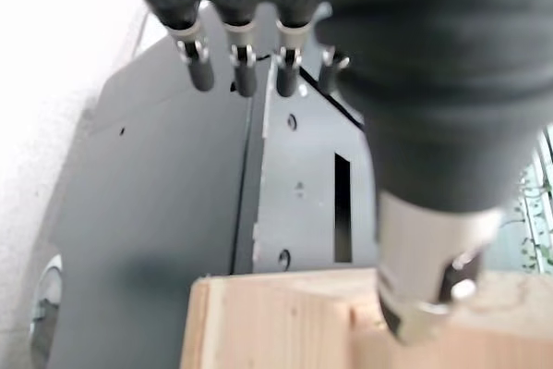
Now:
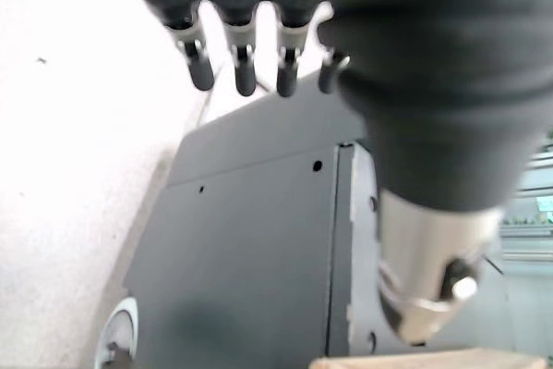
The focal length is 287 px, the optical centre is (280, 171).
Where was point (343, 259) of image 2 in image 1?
[253, 178]
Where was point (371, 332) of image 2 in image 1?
[284, 250]
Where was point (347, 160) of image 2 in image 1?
[264, 73]
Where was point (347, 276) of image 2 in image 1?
[256, 194]
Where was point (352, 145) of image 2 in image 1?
[269, 56]
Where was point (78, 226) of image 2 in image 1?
out of view
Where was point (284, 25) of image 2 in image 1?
on the gripper
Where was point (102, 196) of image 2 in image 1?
[16, 149]
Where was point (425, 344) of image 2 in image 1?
[350, 263]
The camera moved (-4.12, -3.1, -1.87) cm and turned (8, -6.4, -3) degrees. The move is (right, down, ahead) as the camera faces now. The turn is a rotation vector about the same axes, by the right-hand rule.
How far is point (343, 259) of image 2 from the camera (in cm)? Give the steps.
Same point in image 1: (253, 178)
Lens distortion: small
Without the rotation = (253, 178) rotated by (-8, 6.4, 3) degrees = (284, 218)
Shift in x = 284 − 343 = -59 px
Pixels from centre = 284 − 280 = 4 px
Depth = (focal length × move right − pixels from centre × move ahead) ÷ shift = (287 × (-4.12) − 4 × (-1.87)) ÷ (-59) = (-1182.44 − (-7.48)) ÷ (-59) = -1174.96 ÷ (-59) = 19.9 cm
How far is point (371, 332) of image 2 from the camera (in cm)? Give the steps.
Same point in image 1: (284, 250)
Lens distortion: small
Without the rotation = (284, 250) rotated by (-8, 6.4, 3) degrees = (312, 297)
Shift in x = 312 − 371 = -59 px
Pixels from centre = 312 − 280 = 32 px
Depth = (focal length × move right − pixels from centre × move ahead) ÷ shift = (287 × (-4.12) − 32 × (-1.87)) ÷ (-59) = (-1182.44 − (-59.84)) ÷ (-59) = -1122.6 ÷ (-59) = 19.0 cm
